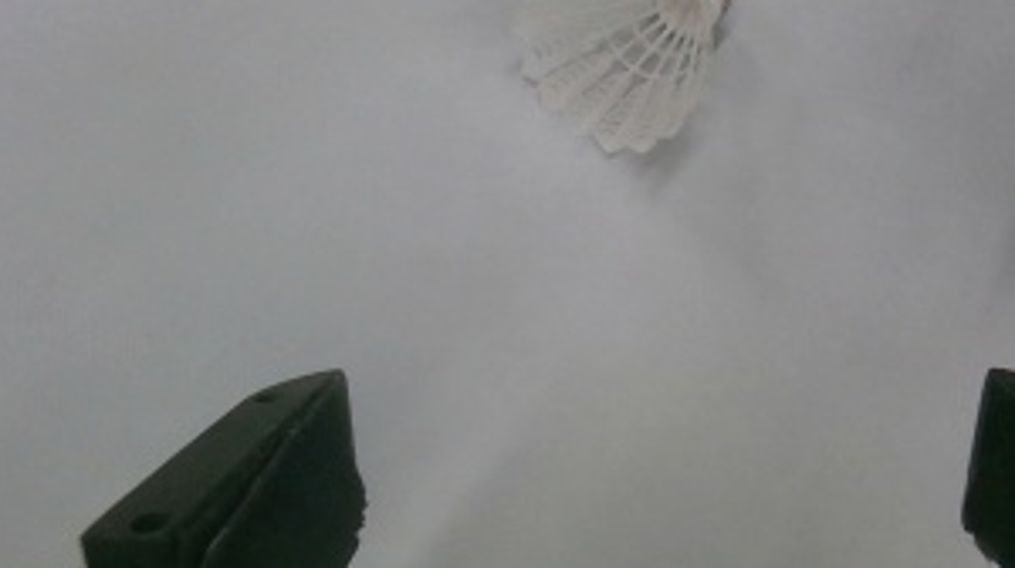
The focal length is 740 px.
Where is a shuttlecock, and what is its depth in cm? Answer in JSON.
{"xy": [634, 38], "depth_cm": 25.5}
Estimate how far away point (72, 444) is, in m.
0.17
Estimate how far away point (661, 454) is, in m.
0.21
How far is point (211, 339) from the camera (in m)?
0.19
